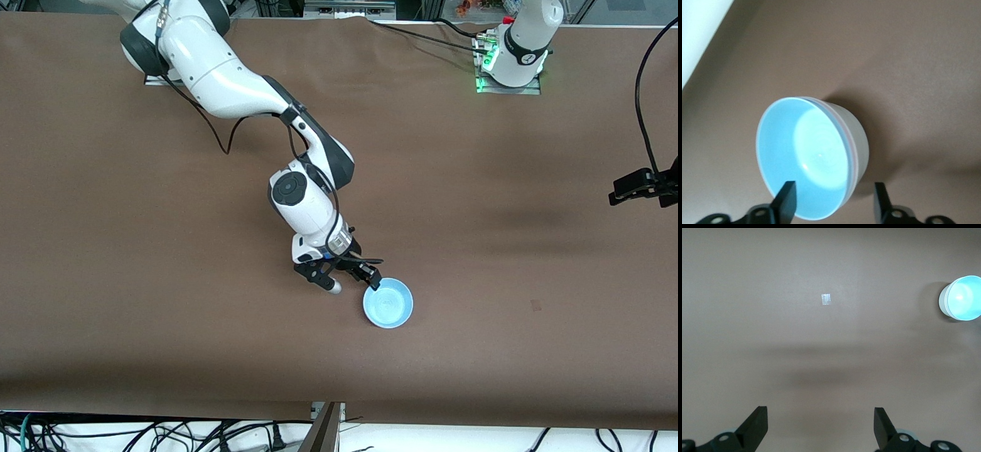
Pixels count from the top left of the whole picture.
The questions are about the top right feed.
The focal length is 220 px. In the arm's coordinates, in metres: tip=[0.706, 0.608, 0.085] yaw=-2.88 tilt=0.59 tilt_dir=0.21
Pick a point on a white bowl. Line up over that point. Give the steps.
White bowl: pixel (858, 145)
Where the gripper would land: (885, 161)
Gap right in the picture: about -0.012 m
Gap up in the picture: about 0.023 m
Picture right, in the arm's axes = (cos(yaw), sin(yaw)) = (cos(-2.88), sin(-2.88)) = (-0.966, -0.259)
Picture up, in the arm's axes = (-sin(yaw), cos(yaw)) = (0.259, -0.966)
Move = gap right * picture right + gap up * picture up = -0.012 * (-0.966, -0.259) + 0.023 * (0.259, -0.966) = (0.018, -0.019) m
Target = tip + move = (0.706, 0.608) + (0.018, -0.019) = (0.724, 0.589) m
Length of the move = sqrt(0.018^2 + (-0.019)^2) = 0.026 m
Lined up to begin with (within 0.02 m)? 0.026 >= 0.02, so no
